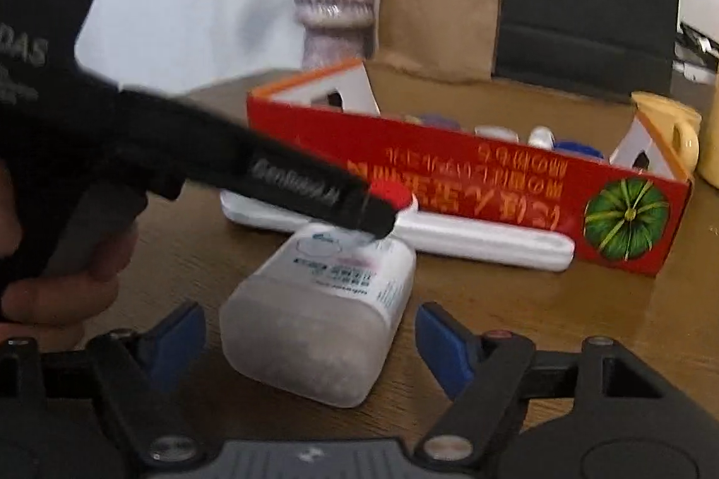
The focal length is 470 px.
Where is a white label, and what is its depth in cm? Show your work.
Position in the image: (344, 264)
Edges: (287, 241), (404, 288)
Apparent size = √((404 − 287)² + (288 − 241)²) = 126 px
Actual size ≈ 5.8 cm
Depth = focal length × actual size ÷ apparent size = 470 × 5.8 ÷ 126 = 21.6 cm
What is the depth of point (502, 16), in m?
0.574
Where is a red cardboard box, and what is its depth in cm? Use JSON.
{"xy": [621, 216], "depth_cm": 25.0}
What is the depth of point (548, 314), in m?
0.229
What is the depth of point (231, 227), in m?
0.317
